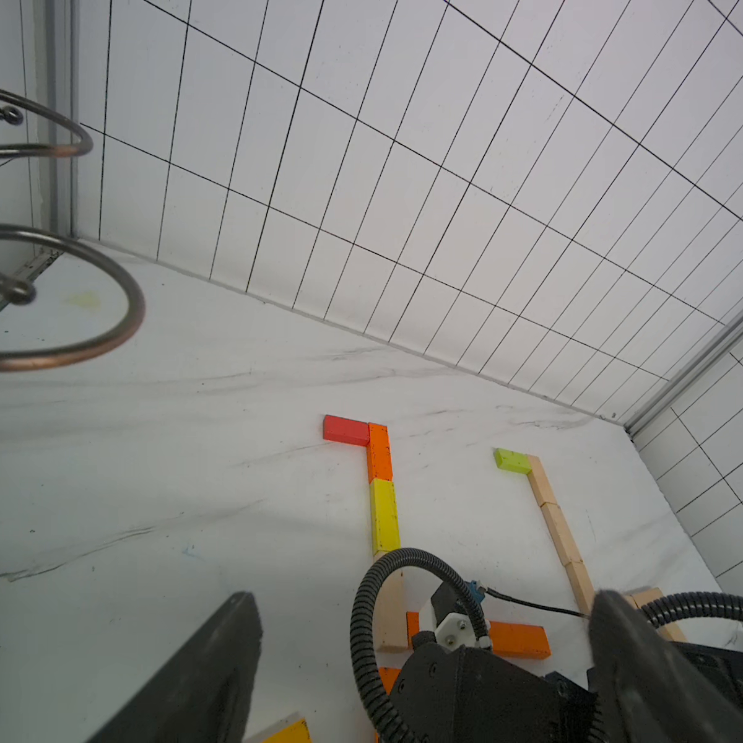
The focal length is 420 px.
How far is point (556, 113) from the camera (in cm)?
59.0
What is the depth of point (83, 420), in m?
0.410
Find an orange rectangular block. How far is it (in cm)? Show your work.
Location: (379, 465)
Edges: (377, 424), (380, 479)
Apparent size = sqrt((380 - 377)**2 + (479 - 424)**2) = 55 px
Physical size ~ 7.3 cm
Depth = focal length * physical size / apparent size = 420 * 7.3 / 55 = 55.7 cm
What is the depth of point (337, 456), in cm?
53.1
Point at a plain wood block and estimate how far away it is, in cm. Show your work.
Location: (540, 486)
Edges: (528, 455), (547, 503)
Apparent size = sqrt((547 - 528)**2 + (503 - 455)**2) = 52 px
Physical size ~ 8.0 cm
Depth = focal length * physical size / apparent size = 420 * 8.0 / 52 = 64.6 cm
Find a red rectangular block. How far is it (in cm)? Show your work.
Location: (351, 431)
Edges: (323, 426), (369, 435)
Apparent size = sqrt((369 - 323)**2 + (435 - 426)**2) = 47 px
Physical size ~ 6.3 cm
Depth = focal length * physical size / apparent size = 420 * 6.3 / 47 = 56.3 cm
